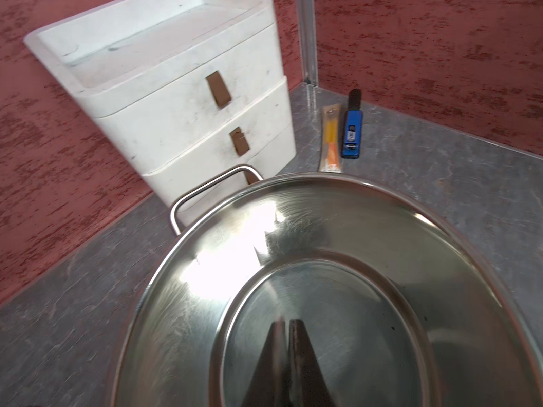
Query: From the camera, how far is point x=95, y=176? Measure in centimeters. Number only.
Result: 46.1
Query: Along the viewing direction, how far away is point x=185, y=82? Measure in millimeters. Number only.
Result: 276
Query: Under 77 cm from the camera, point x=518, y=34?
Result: yes
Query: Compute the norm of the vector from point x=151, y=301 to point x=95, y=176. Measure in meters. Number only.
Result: 0.379
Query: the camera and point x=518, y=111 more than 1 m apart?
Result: no
